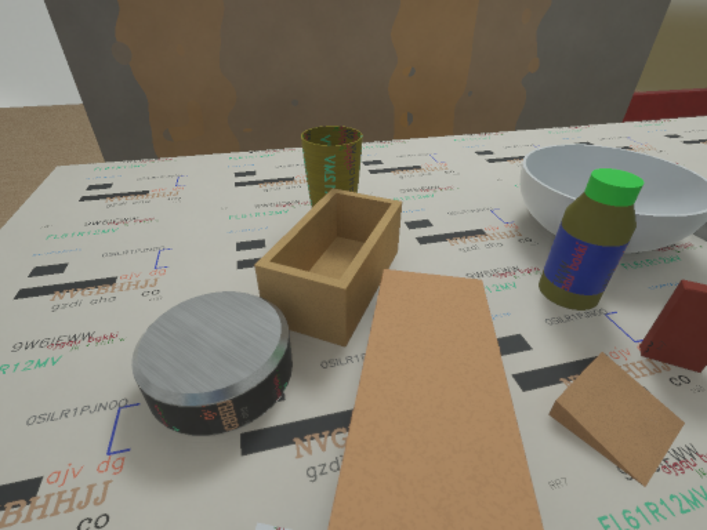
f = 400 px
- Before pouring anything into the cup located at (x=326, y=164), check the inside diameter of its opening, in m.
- 0.052 metres
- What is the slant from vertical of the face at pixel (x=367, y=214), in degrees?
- 0 deg
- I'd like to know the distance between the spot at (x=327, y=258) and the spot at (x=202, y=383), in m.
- 0.159 metres
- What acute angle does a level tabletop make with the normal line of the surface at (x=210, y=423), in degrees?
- 0 deg
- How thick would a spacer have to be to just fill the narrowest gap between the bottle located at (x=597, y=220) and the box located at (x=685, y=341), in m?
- 0.039 metres
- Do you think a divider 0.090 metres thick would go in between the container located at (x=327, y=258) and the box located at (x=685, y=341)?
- yep
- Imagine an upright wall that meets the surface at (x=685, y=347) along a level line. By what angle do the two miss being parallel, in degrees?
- 0 deg
